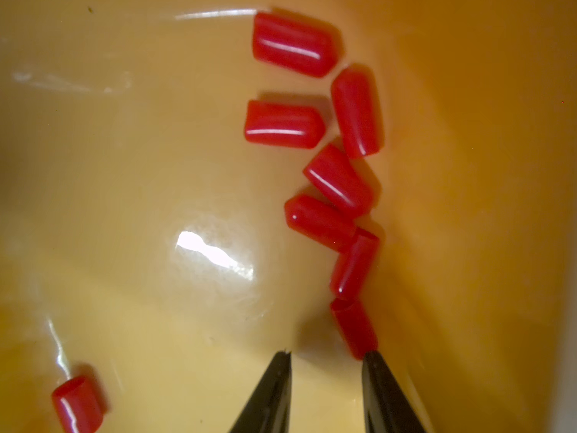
What's the spatial distance between the surface at (243,289) and the surface at (114,127)?
(A) 1cm
(B) 4cm
(C) 7cm
(D) 2cm
Answer:
(C) 7cm
What's the distance to the surface at (114,127) from the camera position?
(A) 9cm
(B) 15cm
(C) 3cm
(D) 6cm
Answer:
(A) 9cm
what depth is the surface at (243,289) at
(A) 22cm
(B) 10cm
(C) 5cm
(D) 2cm
Answer:
(B) 10cm
Do you think the surface at (173,410) or the surface at (128,70) is closer to the camera?
(A) the surface at (128,70)
(B) the surface at (173,410)
Answer:
(A) the surface at (128,70)
At what distance from the camera does the surface at (224,11) appear?
(A) 4cm
(B) 6cm
(C) 3cm
(D) 8cm
Answer:
(D) 8cm
Let me know the depth of the surface at (33,105).
(A) 9cm
(B) 3cm
(C) 17cm
(D) 5cm
Answer:
(A) 9cm
